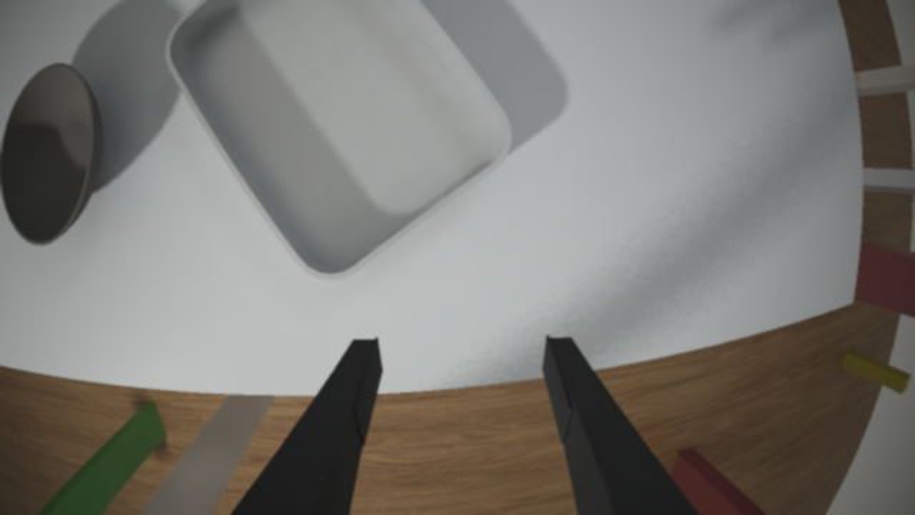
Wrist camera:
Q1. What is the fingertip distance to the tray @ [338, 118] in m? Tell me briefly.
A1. The gap is 0.206 metres.

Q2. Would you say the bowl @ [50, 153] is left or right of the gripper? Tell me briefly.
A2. Going by the photo, left.

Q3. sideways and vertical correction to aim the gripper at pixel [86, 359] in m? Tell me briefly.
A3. Just 0.368 metres left and 0.117 metres down.

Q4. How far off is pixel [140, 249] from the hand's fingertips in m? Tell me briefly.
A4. The gap is 0.295 metres.

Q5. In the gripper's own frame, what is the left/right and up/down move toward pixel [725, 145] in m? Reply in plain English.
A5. Needs 0.256 metres right and 0.054 metres up to point at pixel [725, 145].

